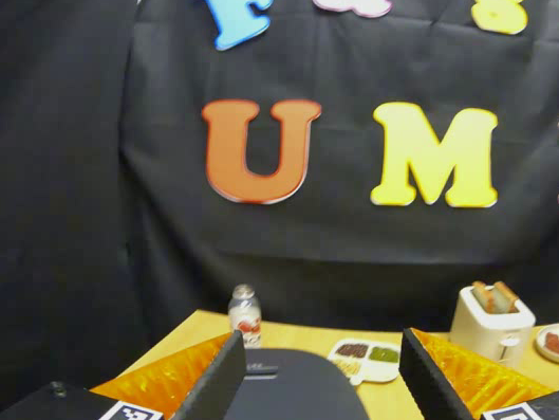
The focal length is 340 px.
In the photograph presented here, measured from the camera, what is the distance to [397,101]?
2.598 ft

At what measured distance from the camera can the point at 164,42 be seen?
33.46 inches

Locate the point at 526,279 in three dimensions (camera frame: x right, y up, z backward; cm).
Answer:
(68.9, -24.0, -75.1)

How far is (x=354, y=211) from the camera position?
83.0 cm

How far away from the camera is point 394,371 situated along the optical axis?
21.78 inches

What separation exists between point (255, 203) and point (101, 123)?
494 mm

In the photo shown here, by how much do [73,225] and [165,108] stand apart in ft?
1.436

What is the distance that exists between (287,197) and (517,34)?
34.83 inches

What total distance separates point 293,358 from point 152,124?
2.561 ft

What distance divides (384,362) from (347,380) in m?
0.303

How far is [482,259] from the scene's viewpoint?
2.512 feet

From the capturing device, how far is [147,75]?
2.813ft

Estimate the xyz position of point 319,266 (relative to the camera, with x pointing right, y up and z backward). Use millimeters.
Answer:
(100, -163, -846)

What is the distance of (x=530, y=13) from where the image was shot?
2.168ft

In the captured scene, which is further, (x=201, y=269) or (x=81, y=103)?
(x=201, y=269)

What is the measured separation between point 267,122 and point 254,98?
0.279ft

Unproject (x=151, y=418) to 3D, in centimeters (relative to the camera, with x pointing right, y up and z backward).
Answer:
(-3.7, -6.2, -6.8)

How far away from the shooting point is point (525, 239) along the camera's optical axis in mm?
739

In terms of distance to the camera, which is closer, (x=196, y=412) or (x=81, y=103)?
(x=196, y=412)

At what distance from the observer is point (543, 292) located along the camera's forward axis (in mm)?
721

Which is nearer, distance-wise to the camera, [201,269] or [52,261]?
[52,261]
